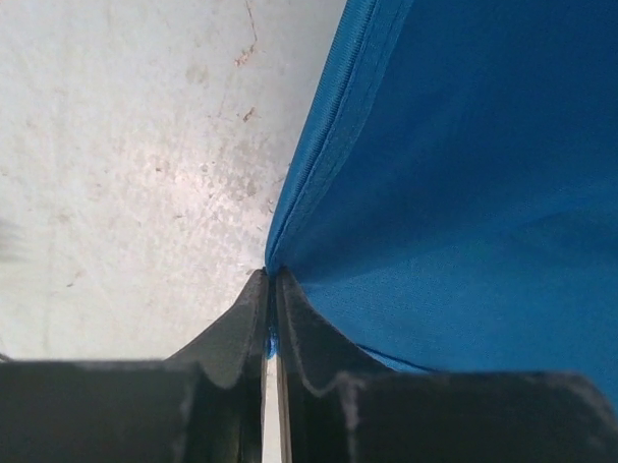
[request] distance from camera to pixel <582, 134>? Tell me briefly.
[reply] Pixel <582, 134> sits 5.2 inches from the camera.
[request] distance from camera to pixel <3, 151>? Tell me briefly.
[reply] Pixel <3, 151> sits 6.6 inches from the camera.
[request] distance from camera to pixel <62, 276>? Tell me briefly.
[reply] Pixel <62, 276> sits 7.7 inches from the camera.
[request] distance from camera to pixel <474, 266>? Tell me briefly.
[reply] Pixel <474, 266> sits 6.2 inches from the camera.
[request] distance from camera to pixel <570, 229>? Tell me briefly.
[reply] Pixel <570, 229> sits 5.8 inches from the camera.
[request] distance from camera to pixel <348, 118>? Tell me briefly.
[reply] Pixel <348, 118> sits 5.1 inches from the camera.
